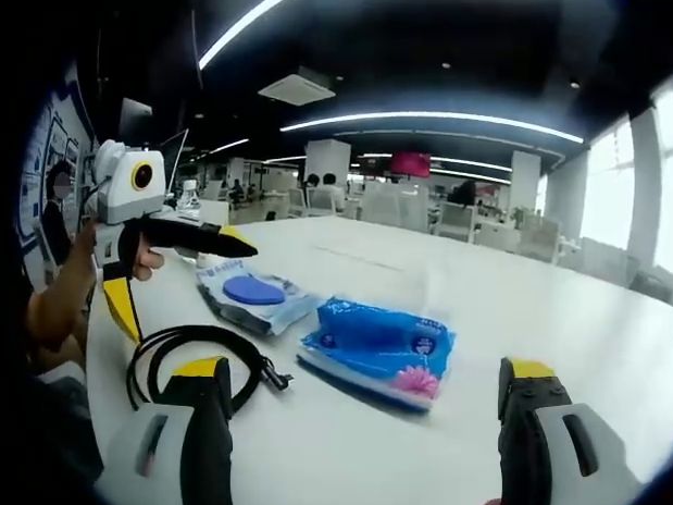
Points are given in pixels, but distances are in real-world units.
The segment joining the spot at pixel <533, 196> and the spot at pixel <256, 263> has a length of 6000 mm.
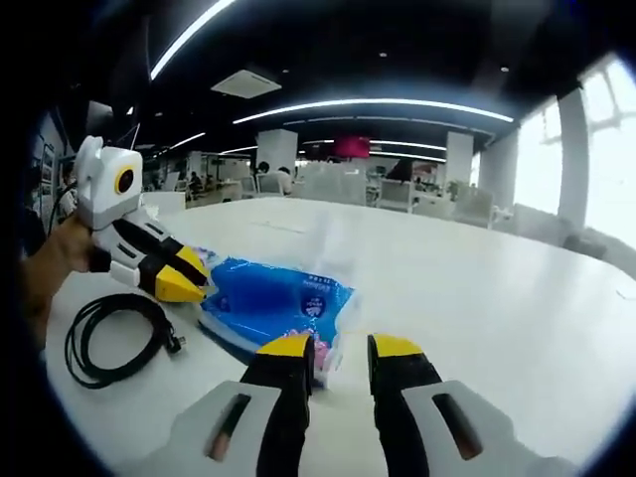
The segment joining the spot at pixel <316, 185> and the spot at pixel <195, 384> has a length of 1530 mm.
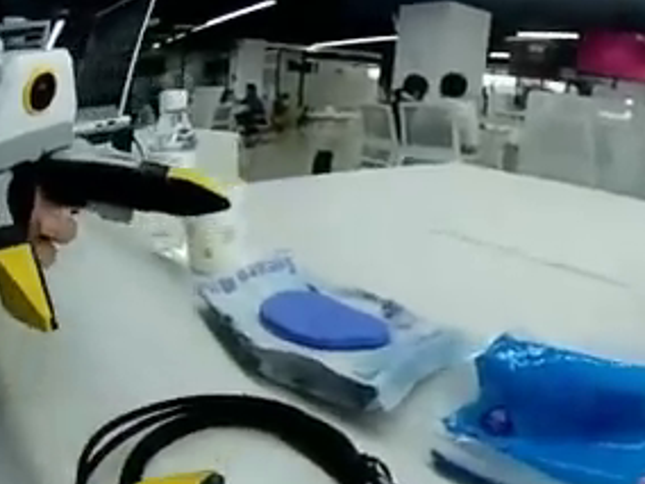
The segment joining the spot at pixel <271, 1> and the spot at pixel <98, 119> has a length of 5273 mm.
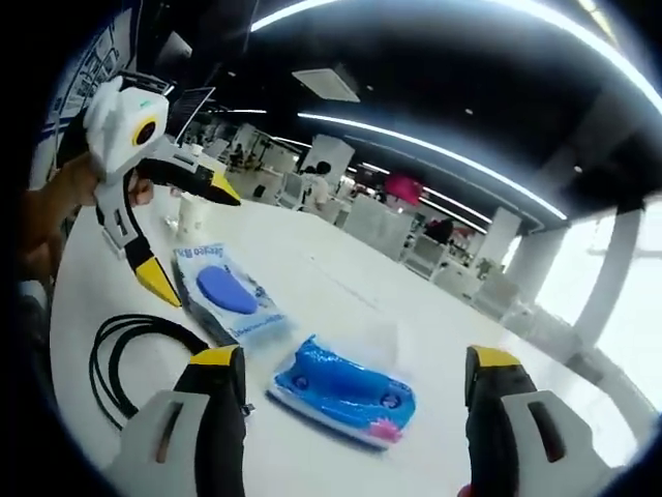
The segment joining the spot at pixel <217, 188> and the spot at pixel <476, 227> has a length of 5769 mm.
